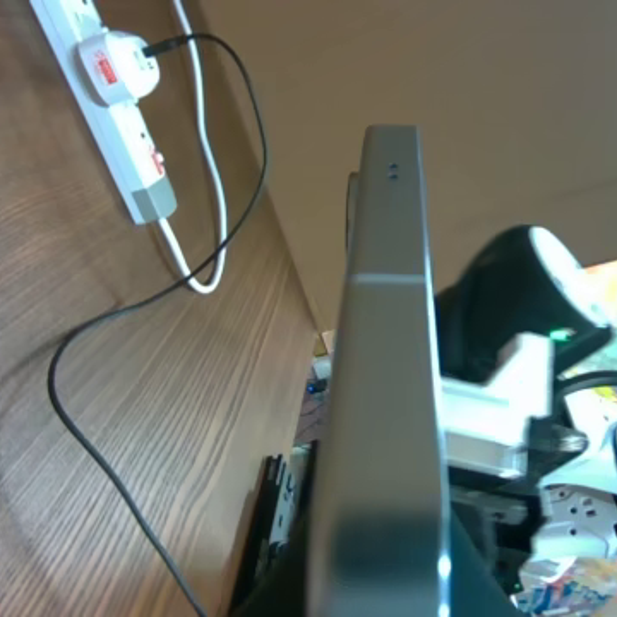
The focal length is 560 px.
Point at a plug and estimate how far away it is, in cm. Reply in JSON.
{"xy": [120, 69], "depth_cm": 41.6}
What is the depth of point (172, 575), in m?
0.428
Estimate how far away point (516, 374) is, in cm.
17.6
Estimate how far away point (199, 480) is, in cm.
50.1
